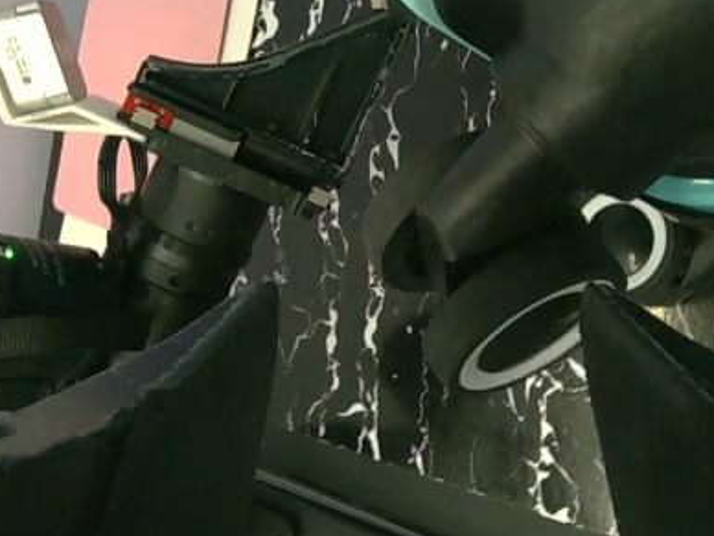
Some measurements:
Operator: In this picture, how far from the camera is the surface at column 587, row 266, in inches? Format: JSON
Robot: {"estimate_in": 6.6}
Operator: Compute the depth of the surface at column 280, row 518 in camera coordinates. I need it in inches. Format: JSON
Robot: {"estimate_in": 19.2}
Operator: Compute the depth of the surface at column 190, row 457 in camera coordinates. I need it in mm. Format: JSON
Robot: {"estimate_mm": 103}
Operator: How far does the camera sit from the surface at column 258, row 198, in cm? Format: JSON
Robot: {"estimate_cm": 33.5}
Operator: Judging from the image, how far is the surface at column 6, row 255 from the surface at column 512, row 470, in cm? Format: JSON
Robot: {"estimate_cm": 26.4}
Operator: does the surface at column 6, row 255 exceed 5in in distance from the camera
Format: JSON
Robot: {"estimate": true}
